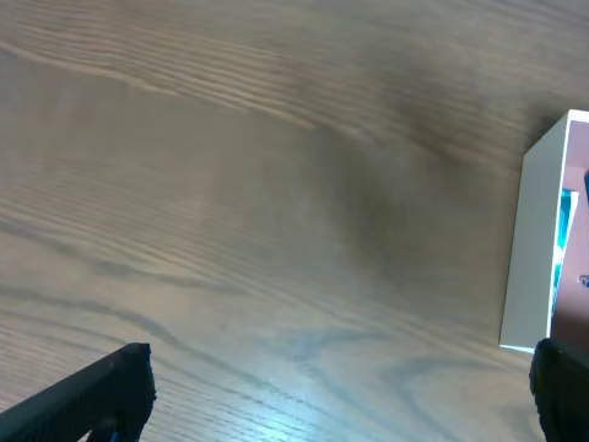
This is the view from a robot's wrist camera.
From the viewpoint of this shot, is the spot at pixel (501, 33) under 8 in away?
nope

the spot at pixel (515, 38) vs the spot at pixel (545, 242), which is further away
spot at pixel (515, 38)

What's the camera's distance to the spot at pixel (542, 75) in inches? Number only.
15.8

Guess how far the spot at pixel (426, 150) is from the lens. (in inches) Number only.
15.7

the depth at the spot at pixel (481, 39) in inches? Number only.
16.6

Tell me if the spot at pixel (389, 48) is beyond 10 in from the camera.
yep

